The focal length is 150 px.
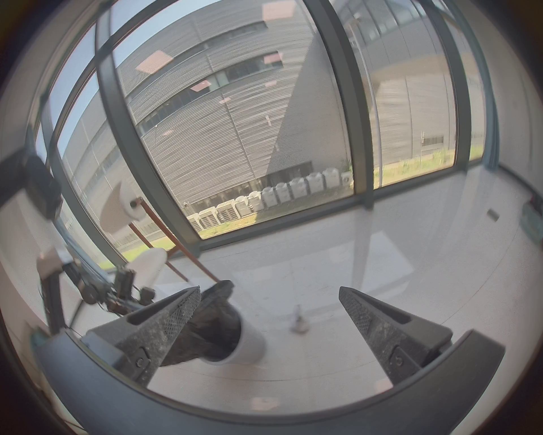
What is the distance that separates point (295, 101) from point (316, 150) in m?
0.356

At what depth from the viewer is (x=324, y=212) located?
1.079 meters

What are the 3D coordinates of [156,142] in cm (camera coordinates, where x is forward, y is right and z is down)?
(83.5, -85.4, -56.5)

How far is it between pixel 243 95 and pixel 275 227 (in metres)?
0.958

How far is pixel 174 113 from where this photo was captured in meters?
0.770

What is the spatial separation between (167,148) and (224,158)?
453 mm

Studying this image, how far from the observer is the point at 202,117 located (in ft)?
2.678

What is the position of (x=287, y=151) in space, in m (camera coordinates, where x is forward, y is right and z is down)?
(0.950, 0.112, -0.463)

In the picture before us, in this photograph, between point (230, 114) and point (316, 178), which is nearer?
point (230, 114)

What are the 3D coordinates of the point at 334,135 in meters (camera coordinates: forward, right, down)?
(0.893, 0.439, -0.582)

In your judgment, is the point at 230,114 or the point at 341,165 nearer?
the point at 230,114

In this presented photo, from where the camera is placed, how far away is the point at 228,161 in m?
0.976

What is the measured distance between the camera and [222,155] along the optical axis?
955mm

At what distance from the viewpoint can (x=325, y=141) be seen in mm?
911

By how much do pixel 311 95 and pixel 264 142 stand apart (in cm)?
44.6

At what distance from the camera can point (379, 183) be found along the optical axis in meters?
1.040

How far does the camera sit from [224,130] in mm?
871

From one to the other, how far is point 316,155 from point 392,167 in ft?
2.341

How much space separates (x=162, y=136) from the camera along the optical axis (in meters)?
0.821

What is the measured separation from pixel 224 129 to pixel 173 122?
0.384 metres
